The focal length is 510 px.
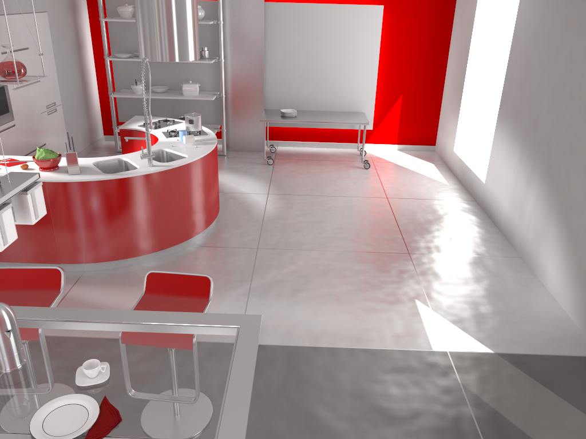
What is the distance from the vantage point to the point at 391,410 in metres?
3.11

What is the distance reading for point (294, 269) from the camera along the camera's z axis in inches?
184

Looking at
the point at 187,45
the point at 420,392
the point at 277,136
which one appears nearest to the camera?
the point at 420,392

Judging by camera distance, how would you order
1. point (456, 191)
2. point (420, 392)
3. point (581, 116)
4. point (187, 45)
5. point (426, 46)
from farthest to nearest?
point (426, 46) → point (456, 191) → point (187, 45) → point (581, 116) → point (420, 392)

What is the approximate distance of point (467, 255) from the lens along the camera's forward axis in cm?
502

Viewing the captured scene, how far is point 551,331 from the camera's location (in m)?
3.90

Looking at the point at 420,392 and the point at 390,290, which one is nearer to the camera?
the point at 420,392

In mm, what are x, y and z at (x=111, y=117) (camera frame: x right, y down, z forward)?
(-2730, -1540, 7649)

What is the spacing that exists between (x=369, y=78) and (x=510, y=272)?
402 centimetres

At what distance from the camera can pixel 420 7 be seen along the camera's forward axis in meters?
7.50

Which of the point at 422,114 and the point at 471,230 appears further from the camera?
the point at 422,114

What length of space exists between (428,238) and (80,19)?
19.3ft

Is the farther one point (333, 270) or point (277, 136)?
point (277, 136)

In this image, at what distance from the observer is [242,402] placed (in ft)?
5.86

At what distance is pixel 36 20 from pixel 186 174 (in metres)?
3.30

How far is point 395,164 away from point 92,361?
6368mm

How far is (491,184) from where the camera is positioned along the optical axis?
5860mm

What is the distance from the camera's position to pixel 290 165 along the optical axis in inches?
295

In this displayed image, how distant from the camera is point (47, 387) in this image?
183cm

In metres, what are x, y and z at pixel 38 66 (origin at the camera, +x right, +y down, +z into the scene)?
(-3.15, -1.90, 6.27)

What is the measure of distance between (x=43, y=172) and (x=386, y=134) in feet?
18.0

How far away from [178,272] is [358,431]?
1.39 meters

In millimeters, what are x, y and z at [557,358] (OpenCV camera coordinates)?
(1877, 986, 3607)
